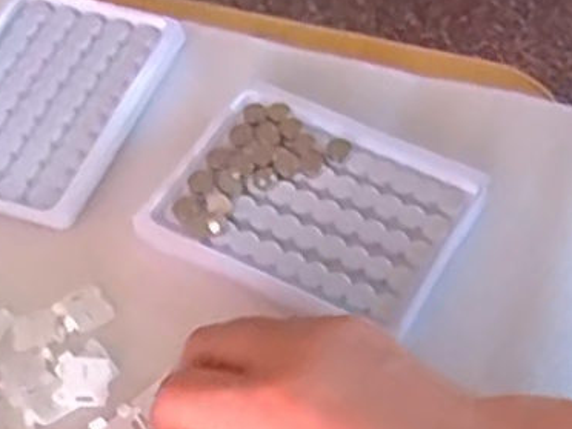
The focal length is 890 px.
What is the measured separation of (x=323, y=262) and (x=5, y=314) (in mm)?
140

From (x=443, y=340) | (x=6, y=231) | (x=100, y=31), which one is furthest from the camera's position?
(x=100, y=31)

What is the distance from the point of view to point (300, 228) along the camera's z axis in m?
0.40

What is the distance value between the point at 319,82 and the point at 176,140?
0.246ft

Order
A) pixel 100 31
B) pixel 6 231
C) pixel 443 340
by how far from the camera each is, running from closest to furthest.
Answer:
pixel 443 340 → pixel 6 231 → pixel 100 31

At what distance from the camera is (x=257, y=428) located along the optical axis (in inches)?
11.05

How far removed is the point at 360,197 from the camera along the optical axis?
40.2 cm

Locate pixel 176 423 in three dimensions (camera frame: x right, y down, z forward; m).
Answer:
(-0.036, 0.070, 0.296)

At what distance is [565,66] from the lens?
56.76 inches

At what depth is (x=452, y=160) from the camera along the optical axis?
40.6cm

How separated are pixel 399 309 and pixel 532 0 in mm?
1288

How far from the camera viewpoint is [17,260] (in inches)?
16.39

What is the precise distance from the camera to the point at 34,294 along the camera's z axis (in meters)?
0.41

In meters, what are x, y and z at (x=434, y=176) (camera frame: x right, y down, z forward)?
(0.067, -0.017, 0.403)

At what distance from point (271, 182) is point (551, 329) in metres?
0.14

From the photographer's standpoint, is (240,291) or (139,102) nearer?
(240,291)

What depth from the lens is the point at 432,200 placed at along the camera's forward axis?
15.59 inches

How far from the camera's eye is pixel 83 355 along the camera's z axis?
379mm

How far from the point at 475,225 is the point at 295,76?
0.402ft

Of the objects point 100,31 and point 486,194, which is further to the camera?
point 100,31

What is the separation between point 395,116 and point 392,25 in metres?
1.15

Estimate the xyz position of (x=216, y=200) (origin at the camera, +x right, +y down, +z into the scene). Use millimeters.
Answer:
(-30, -5, 401)
